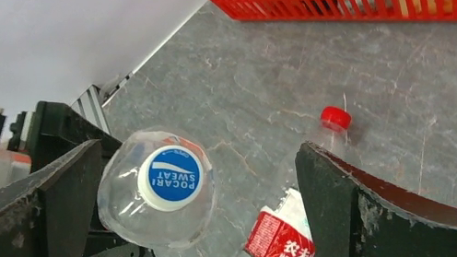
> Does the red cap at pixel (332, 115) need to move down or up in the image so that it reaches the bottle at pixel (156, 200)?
down
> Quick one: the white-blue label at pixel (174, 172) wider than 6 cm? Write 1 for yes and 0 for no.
0
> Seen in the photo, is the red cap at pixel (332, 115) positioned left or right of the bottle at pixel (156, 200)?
right
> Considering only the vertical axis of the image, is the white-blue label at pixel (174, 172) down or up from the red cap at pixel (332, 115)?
down
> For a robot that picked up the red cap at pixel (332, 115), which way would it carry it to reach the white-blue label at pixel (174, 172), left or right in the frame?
left
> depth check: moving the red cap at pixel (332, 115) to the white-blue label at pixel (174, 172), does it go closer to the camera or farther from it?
closer
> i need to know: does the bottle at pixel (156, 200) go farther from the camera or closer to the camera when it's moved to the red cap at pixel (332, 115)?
farther
